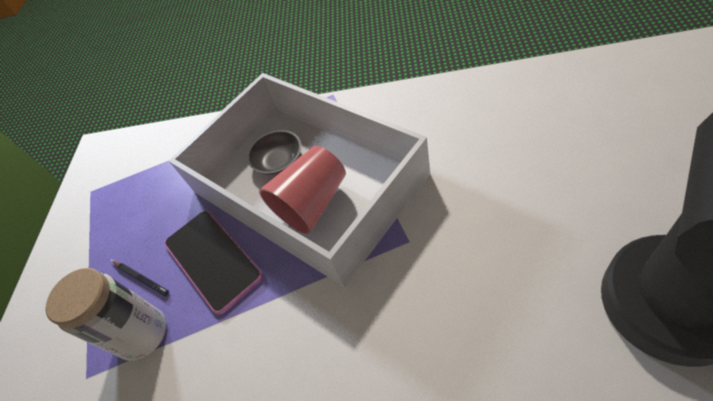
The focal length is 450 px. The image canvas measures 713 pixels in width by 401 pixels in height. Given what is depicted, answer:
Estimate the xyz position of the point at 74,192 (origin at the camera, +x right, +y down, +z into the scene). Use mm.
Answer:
(-467, -14, 745)

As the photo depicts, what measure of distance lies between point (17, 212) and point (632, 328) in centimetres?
99.6

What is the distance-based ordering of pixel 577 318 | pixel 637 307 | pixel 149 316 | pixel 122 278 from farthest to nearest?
1. pixel 122 278
2. pixel 149 316
3. pixel 577 318
4. pixel 637 307

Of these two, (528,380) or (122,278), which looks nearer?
(528,380)

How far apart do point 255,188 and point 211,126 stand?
11.1 centimetres

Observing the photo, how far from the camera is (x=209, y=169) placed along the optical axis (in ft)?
2.271

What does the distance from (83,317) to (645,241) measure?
58.6cm

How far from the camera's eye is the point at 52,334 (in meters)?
0.595

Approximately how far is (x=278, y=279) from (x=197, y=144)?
23.8cm

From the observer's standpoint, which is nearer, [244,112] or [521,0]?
[244,112]

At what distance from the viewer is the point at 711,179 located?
0.996ft

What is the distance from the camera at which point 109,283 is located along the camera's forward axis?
48.5 centimetres

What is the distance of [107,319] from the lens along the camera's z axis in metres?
0.473

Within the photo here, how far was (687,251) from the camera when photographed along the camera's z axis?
31.8 cm

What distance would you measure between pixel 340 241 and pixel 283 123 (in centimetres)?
30.8

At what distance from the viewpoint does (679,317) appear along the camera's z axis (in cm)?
41.5

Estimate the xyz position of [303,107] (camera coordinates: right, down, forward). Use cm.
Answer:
(-8.2, -14.3, 69.6)

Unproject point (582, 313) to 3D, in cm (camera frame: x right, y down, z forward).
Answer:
(24.1, 12.1, 48.2)

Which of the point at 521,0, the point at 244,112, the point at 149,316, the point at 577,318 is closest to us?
the point at 577,318

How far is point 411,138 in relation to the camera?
579 millimetres

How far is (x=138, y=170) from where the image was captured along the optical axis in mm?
745

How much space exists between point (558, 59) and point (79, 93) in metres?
2.135

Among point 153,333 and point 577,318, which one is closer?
point 577,318
